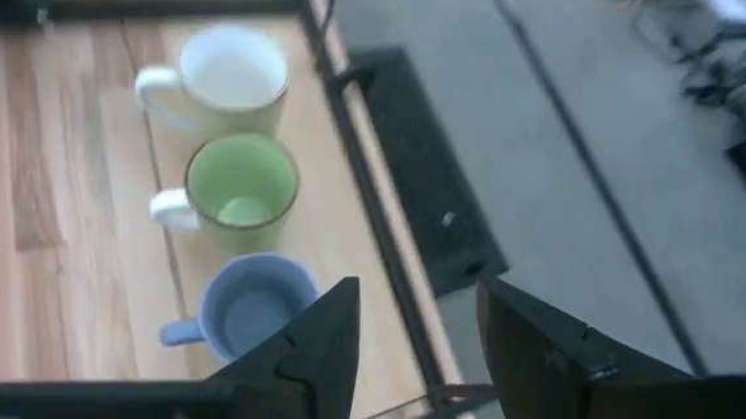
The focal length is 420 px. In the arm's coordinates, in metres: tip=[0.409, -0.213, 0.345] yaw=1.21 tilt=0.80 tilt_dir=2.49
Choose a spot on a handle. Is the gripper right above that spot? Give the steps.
Handle: pixel (170, 209)
Spot straight below the gripper: (285, 367)
Error right in the picture ≈ -0.113 m
Error up in the picture ≈ 0.116 m
Picture right, in the arm's axes = (cos(yaw), sin(yaw)) = (cos(1.21), sin(1.21)) = (0.353, 0.936)
Picture up, in the arm's axes = (-sin(yaw), cos(yaw)) = (-0.936, 0.353)
Move = error right × picture right + error up × picture up = -0.113 × (0.353, 0.936) + 0.116 × (-0.936, 0.353) = (-0.148, -0.065) m
New position = tip + move = (0.409, -0.213) + (-0.148, -0.065) = (0.261, -0.278) m
Length of the move = √((-0.148)² + (-0.065)²) = 0.162 m
Lined up (within 0.02 m)? 0.162 ≥ 0.02, so no
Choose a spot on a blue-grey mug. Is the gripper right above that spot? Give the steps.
Blue-grey mug: pixel (262, 289)
Spot straight below the gripper: (285, 367)
Error right in the picture ≈ -0.030 m
Error up in the picture ≈ 0.067 m
Picture right, in the arm's axes = (cos(yaw), sin(yaw)) = (cos(1.21), sin(1.21)) = (0.353, 0.936)
Picture up, in the arm's axes = (-sin(yaw), cos(yaw)) = (-0.936, 0.353)
Move = error right × picture right + error up × picture up = -0.030 × (0.353, 0.936) + 0.067 × (-0.936, 0.353) = (-0.073, -0.004) m
New position = tip + move = (0.409, -0.213) + (-0.073, -0.004) = (0.336, -0.217) m
Length of the move = √((-0.073)² + (-0.004)²) = 0.073 m
Lined up (within 0.02 m)? 0.073 ≥ 0.02, so no
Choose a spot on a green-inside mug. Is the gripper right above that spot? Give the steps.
Green-inside mug: pixel (234, 199)
Spot straight below the gripper: (285, 367)
Error right in the picture ≈ -0.065 m
Error up in the picture ≈ 0.139 m
Picture right, in the arm's axes = (cos(yaw), sin(yaw)) = (cos(1.21), sin(1.21)) = (0.353, 0.936)
Picture up, in the arm's axes = (-sin(yaw), cos(yaw)) = (-0.936, 0.353)
Move = error right × picture right + error up × picture up = -0.065 × (0.353, 0.936) + 0.139 × (-0.936, 0.353) = (-0.153, -0.012) m
New position = tip + move = (0.409, -0.213) + (-0.153, -0.012) = (0.256, -0.225) m
Length of the move = √((-0.153)² + (-0.012)²) = 0.153 m
Lined up (within 0.02 m)? 0.153 ≥ 0.02, so no
